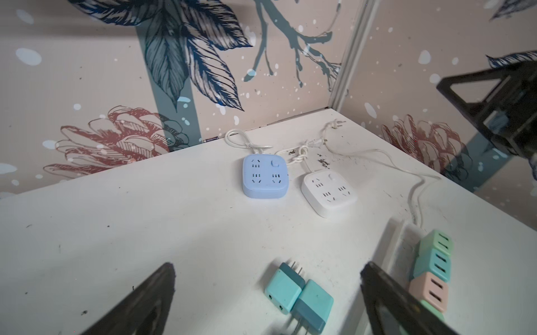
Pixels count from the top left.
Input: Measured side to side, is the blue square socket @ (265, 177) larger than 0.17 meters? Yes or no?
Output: no
